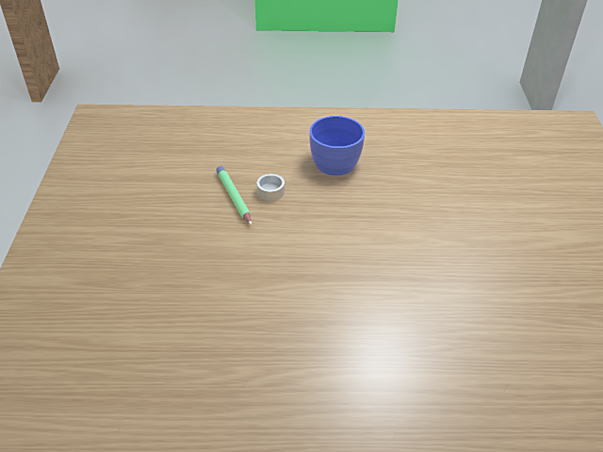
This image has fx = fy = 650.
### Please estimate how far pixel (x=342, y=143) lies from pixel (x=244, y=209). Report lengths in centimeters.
22.0 centimeters

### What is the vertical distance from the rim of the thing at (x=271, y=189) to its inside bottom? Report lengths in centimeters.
1.5 centimeters

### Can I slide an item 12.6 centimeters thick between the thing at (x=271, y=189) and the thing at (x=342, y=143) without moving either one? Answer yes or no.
no

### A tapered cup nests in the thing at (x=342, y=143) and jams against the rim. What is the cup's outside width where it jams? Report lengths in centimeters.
7.9 centimeters

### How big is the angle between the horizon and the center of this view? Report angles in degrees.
44°

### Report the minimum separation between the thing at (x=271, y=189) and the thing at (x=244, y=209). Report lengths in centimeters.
2.8 centimeters

